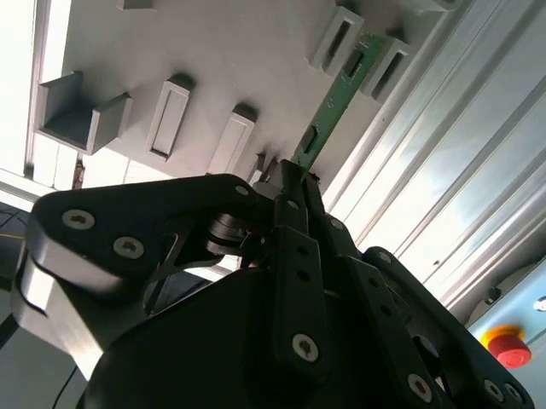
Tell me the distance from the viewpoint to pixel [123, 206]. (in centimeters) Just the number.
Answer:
8
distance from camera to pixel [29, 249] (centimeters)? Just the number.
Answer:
7
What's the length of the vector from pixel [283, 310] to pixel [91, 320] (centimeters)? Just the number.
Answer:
4
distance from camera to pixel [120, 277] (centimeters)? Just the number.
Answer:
7
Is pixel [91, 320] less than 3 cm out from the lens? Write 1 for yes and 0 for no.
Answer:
0
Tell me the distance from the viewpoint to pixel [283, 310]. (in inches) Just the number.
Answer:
3
